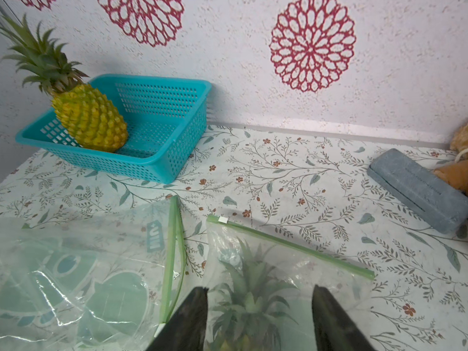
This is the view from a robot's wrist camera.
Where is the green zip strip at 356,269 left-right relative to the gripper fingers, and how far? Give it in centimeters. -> My estimate is 14.6cm to the right.
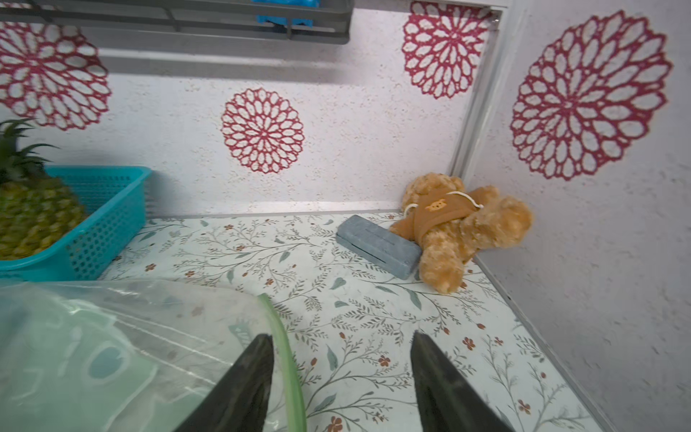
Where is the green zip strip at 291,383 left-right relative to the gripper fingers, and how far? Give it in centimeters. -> My estimate is 5.5cm to the left.
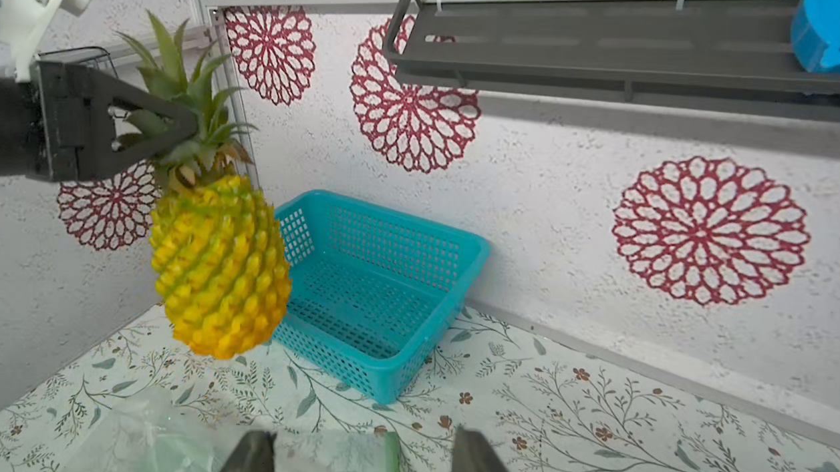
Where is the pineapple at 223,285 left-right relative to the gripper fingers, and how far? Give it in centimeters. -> My estimate is 11.5cm to the left.
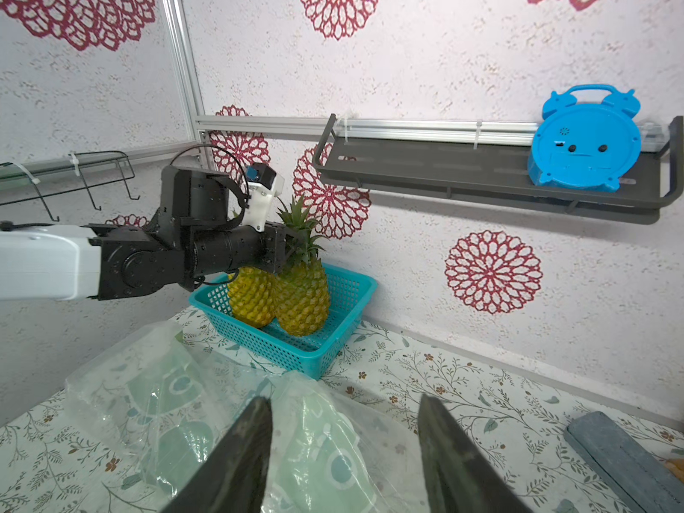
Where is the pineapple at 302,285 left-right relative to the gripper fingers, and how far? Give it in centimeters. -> My estimate is 8.5cm to the left.
